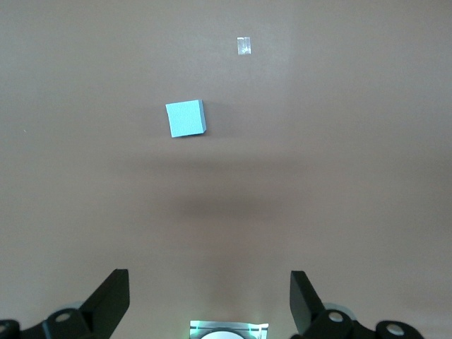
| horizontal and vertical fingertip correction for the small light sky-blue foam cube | 6.7cm left, 13.5cm up. |
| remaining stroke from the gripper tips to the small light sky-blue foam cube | 34.8cm. |
